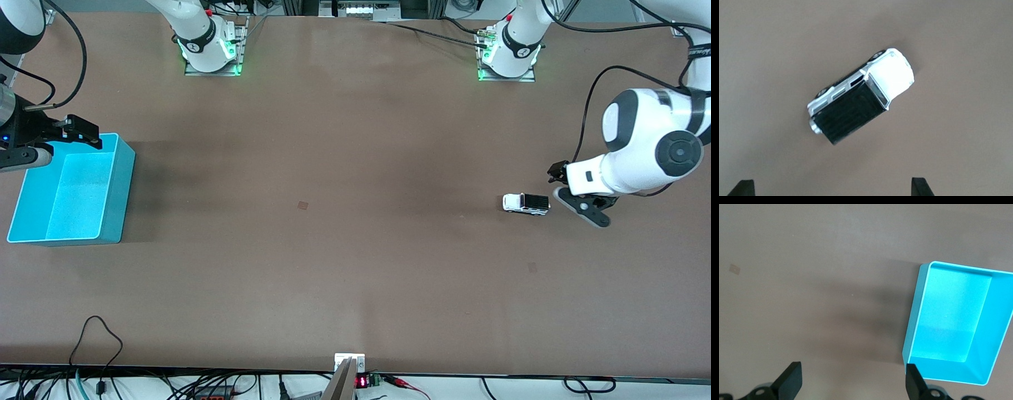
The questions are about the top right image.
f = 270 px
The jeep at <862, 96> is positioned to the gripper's right.
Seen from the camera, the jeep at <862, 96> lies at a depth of 28.5 cm.
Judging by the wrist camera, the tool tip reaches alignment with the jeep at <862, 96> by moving up.
